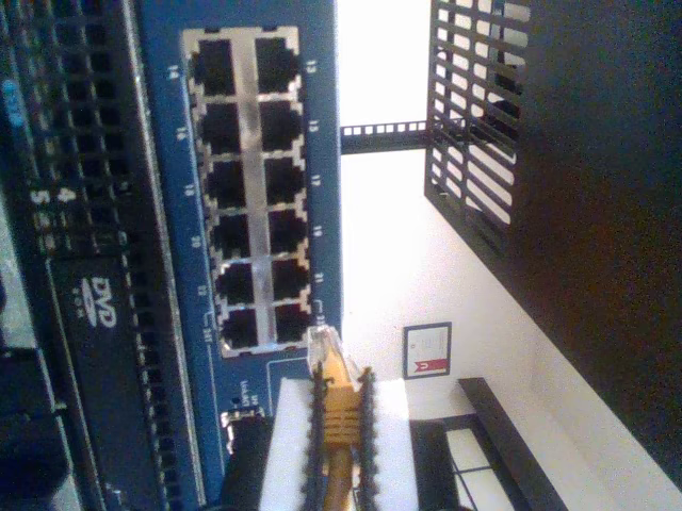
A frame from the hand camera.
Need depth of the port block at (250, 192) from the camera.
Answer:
16.2 cm
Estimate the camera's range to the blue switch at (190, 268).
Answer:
16.6 cm
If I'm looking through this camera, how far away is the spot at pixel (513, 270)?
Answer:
43.4 cm
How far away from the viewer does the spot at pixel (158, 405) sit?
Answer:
17.0 cm
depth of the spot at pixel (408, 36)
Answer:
243.4 cm
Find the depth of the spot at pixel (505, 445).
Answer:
395.1 cm
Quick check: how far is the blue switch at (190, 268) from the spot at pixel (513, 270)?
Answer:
30.6 cm
